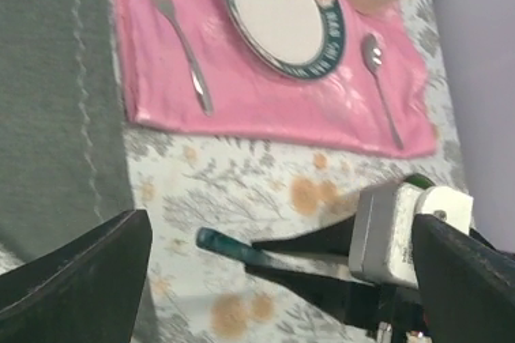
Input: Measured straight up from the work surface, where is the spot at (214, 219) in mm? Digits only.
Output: 0
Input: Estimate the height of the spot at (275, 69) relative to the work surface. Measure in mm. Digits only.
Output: 18
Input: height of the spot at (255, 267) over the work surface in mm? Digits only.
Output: 155
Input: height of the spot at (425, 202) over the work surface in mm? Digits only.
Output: 313
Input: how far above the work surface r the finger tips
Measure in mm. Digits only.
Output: 324
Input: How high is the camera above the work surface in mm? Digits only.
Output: 436
